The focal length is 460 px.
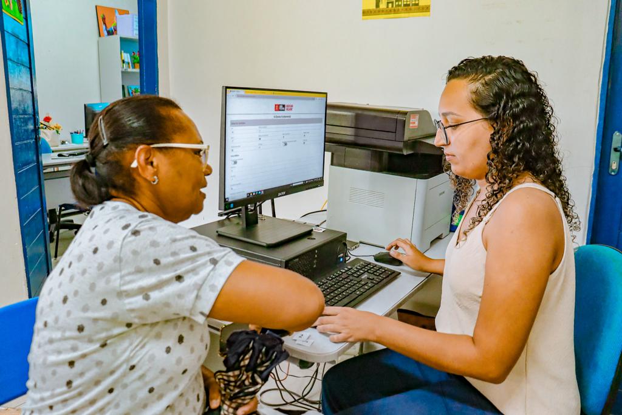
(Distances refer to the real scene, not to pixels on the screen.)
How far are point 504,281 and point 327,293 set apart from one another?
51 cm

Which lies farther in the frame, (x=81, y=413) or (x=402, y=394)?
(x=402, y=394)

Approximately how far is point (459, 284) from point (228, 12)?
2159 mm

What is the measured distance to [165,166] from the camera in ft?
2.76

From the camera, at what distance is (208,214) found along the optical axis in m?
2.97

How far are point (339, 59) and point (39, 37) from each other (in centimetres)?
454

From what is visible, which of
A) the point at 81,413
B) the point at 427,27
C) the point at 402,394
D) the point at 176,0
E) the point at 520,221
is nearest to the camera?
the point at 81,413

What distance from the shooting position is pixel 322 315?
3.70 feet

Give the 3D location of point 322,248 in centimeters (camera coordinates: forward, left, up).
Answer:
(144, -3, -13)

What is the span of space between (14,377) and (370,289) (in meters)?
0.92

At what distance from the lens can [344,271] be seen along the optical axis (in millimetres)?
1446

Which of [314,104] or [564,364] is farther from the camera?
[314,104]

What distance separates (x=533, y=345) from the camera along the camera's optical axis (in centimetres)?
102

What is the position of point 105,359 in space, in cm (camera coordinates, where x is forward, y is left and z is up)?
(75, 33, -25)

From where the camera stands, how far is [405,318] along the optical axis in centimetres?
201

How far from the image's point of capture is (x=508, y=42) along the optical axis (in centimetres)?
193

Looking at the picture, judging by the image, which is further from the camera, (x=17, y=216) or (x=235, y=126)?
(x=17, y=216)

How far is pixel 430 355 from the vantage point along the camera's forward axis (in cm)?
102

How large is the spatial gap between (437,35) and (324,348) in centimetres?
156

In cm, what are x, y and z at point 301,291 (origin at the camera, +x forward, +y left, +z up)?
(83, 2, -15)

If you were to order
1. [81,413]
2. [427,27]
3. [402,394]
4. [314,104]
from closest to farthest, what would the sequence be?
[81,413]
[402,394]
[314,104]
[427,27]

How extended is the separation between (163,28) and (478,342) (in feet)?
8.81

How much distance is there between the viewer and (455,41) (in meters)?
2.02
